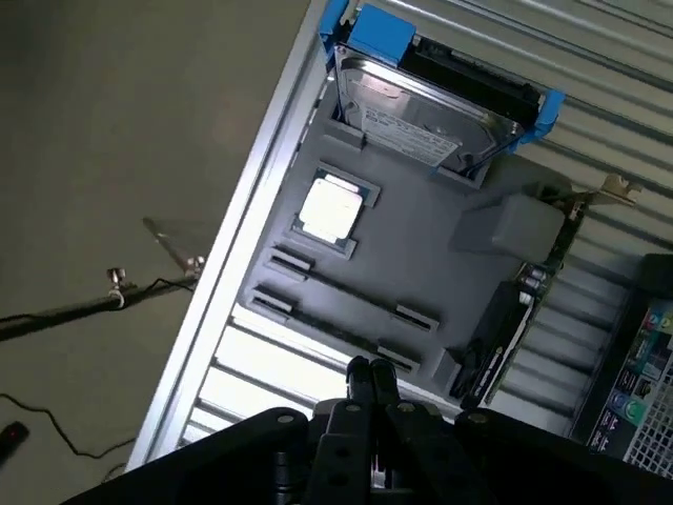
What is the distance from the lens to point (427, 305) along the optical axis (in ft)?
1.107

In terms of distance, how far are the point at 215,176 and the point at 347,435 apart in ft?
4.013

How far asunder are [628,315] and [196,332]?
1.166ft

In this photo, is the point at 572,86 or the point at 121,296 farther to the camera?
the point at 121,296

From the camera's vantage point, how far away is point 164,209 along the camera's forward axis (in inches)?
48.82

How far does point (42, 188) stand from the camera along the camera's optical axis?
4.147ft

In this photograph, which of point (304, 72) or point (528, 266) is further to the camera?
point (304, 72)

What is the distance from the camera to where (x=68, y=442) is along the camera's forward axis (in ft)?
4.253

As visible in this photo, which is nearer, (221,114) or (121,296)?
(121,296)

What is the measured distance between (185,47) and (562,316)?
1283 mm

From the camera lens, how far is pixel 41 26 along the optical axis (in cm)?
125.8

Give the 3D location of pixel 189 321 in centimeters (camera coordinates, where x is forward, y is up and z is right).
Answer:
(35.6, -5.5, -12.6)

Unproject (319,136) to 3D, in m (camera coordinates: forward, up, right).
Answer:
(0.340, 0.099, -0.014)

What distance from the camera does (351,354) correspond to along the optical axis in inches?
13.26

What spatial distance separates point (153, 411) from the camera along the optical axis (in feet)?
1.181

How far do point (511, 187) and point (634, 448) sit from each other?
0.206m

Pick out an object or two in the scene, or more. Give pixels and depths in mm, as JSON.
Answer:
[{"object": "hard drive", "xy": [431, 109], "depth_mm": 207}, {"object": "silver processor chip", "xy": [330, 208], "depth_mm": 327}, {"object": "ram", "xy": [352, 289], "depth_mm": 340}]

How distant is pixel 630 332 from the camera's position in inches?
12.77
